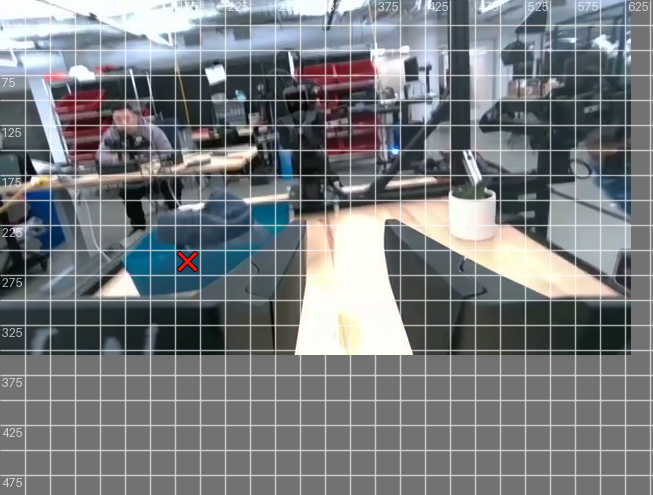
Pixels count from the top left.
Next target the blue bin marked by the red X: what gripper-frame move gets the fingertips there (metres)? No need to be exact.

0.21 m to the left, 0.22 m down and 0.31 m forward, gripper frame.

